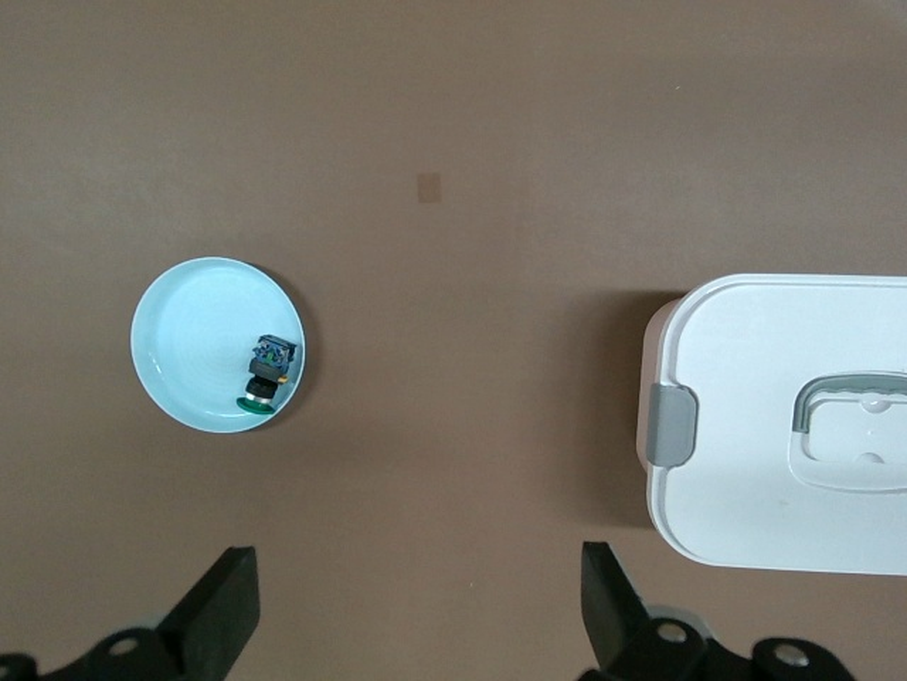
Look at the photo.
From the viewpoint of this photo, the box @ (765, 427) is 42.8 cm away.
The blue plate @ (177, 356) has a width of 18.2 cm.
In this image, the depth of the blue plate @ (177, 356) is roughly 59.0 cm.
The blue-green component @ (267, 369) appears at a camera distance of 55.9 cm.
